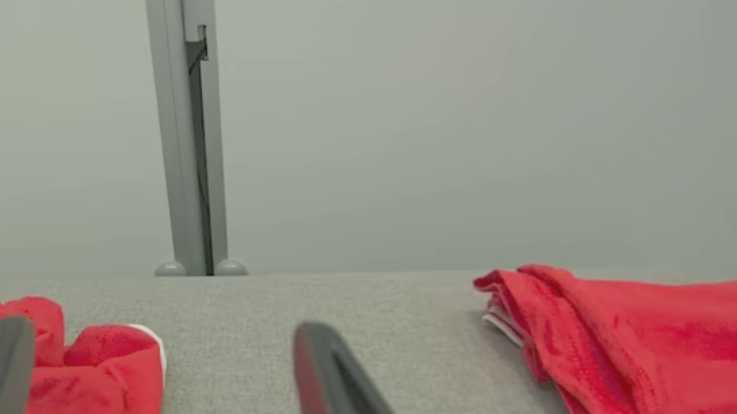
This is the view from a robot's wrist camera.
Input: camera to the surface at 339,319 distance pls
Use mm.
Output: Estimated at 396 millimeters.
Input: camera to the surface at 633,364 distance pls
Use mm.
Output: Estimated at 311 millimeters.
Input: camera to the surface at 407,110 distance pls
Use mm.
Output: Estimated at 709 millimeters.
Input: camera to the surface at 462,357 distance pls
Use mm.
Output: Estimated at 365 millimeters.
Input: camera to the surface at 730,361 distance pls
Use mm.
Output: Estimated at 332 millimeters.
Input: camera to the surface at 122,383 distance pls
Use mm.
Output: Estimated at 270 millimeters.
